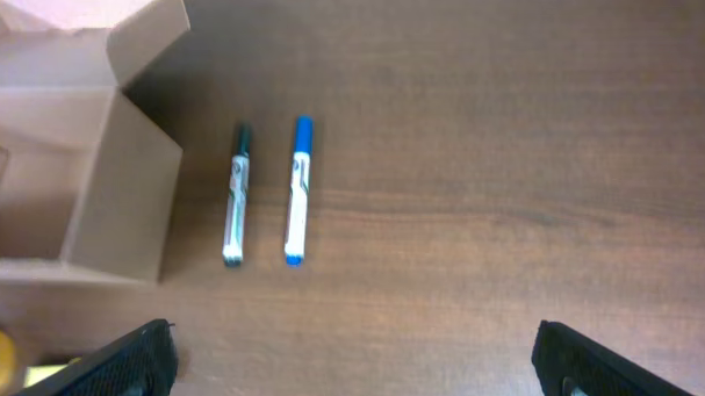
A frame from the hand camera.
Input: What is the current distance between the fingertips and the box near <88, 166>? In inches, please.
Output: 10.0 in
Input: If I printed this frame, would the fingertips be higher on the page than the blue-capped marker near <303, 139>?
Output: no
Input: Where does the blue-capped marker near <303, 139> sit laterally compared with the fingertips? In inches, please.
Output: left by 2.1 in
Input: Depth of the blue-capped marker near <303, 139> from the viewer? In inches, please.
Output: 13.8 in
